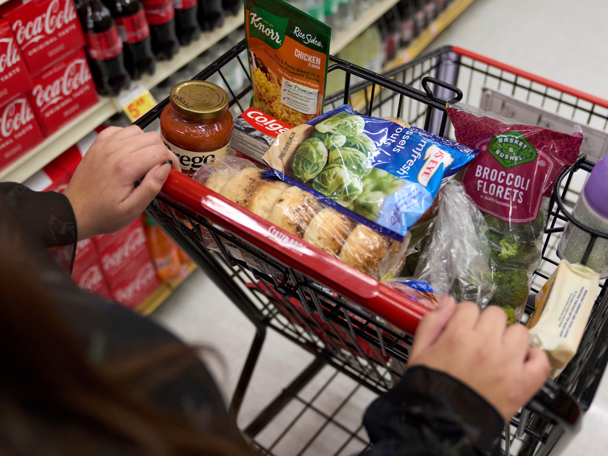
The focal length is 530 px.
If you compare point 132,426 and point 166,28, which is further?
point 166,28

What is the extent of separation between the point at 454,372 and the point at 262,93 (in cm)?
59

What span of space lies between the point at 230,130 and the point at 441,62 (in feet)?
1.84

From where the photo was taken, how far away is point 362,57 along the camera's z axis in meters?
2.42

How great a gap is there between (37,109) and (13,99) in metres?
0.07

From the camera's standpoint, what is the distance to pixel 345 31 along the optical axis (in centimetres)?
214

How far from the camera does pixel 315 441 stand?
61.9 inches

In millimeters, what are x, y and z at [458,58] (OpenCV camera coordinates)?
(348, -381, 1198)

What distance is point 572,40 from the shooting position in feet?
9.09

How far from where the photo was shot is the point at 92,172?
0.83 m

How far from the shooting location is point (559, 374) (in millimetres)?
742

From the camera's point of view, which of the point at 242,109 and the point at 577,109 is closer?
the point at 242,109

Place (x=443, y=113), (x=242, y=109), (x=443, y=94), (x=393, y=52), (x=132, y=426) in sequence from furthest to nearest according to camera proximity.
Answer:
(x=393, y=52)
(x=443, y=94)
(x=242, y=109)
(x=443, y=113)
(x=132, y=426)

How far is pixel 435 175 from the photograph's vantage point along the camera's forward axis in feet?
2.59

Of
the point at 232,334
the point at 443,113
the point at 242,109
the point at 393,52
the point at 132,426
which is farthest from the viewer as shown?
the point at 393,52

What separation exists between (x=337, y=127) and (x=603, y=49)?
2.49 m

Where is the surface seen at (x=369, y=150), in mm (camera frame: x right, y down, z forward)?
(101, -120, 829)

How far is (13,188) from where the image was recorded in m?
0.88

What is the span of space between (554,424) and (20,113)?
50.7 inches

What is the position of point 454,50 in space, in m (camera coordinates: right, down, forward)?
(0.33, -0.39, 1.16)

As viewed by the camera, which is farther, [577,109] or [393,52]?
[393,52]

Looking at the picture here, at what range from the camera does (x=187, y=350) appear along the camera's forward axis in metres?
0.51

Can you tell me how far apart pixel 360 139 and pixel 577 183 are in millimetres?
1591
